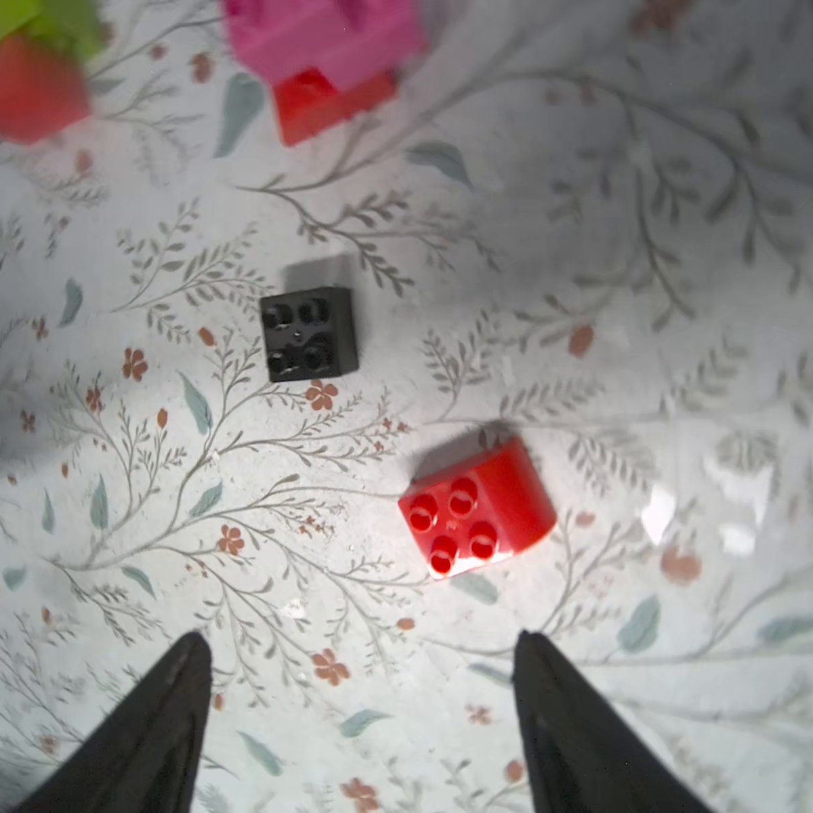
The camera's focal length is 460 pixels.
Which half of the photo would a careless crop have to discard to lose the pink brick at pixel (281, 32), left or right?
Left
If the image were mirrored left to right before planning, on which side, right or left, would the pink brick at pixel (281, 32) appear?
Right
